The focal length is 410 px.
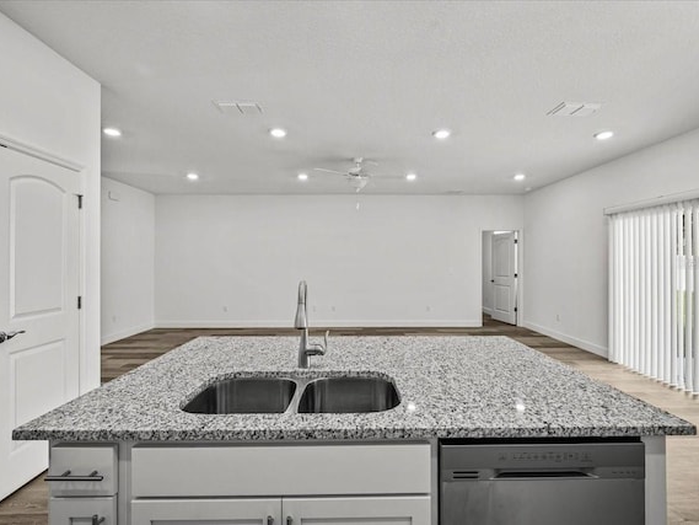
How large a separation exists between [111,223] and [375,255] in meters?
4.57

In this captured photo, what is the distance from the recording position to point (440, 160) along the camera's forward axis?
5.33 m

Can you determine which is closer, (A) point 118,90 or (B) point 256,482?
(B) point 256,482

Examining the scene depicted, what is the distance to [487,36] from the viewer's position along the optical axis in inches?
94.1

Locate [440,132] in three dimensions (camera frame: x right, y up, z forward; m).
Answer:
(0.92, 1.32, 4.13)

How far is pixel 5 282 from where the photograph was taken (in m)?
2.20

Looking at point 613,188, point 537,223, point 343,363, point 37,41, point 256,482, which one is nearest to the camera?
point 256,482

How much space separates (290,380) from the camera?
5.26ft

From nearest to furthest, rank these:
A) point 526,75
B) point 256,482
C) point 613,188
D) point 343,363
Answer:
1. point 256,482
2. point 343,363
3. point 526,75
4. point 613,188

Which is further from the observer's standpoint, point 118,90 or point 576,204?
point 576,204

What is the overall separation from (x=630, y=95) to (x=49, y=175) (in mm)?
4219

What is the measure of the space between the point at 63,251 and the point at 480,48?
117 inches

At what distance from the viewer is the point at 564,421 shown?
1078 millimetres

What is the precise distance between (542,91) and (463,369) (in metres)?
2.55

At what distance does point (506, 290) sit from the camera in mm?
8534

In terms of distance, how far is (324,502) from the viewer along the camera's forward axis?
3.44 ft

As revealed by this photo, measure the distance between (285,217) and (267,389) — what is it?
21.2 feet

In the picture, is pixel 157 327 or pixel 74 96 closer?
pixel 74 96

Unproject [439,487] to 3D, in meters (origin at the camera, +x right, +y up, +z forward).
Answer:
(0.24, -0.59, 1.07)

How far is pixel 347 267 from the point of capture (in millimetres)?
7910

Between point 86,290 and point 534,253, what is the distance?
7.06 meters

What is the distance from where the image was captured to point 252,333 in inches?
286

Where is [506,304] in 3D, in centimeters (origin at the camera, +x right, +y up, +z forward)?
(330, -88, 854)
